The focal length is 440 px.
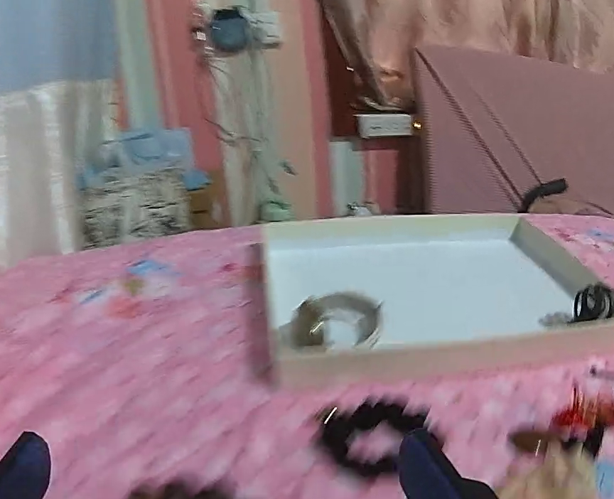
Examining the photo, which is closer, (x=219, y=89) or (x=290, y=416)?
(x=290, y=416)

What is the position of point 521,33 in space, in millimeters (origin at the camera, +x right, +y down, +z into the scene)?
(680, -672, 1115)

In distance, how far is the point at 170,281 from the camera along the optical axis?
43.0cm

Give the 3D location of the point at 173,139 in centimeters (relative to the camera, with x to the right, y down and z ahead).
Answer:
(-32.9, -28.9, 106.9)

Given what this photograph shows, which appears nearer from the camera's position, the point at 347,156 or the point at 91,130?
the point at 91,130

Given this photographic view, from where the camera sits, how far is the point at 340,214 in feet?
4.12

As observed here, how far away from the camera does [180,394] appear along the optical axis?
27.8cm

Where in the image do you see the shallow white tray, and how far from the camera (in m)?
(456, 353), 0.286 m

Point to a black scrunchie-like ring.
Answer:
[372,438]

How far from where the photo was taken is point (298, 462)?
0.744 ft

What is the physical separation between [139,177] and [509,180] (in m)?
0.96

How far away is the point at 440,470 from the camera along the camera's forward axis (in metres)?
0.09

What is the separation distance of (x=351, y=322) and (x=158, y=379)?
0.516 feet

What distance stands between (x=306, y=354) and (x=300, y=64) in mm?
983

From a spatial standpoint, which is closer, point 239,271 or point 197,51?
point 239,271

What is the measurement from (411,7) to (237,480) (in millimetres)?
1185

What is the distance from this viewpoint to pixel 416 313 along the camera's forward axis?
372 mm

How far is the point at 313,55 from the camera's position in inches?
42.59

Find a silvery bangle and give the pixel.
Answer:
(335, 320)

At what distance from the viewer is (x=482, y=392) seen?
278mm

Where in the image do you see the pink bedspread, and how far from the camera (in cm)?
[51,373], 28.6 cm
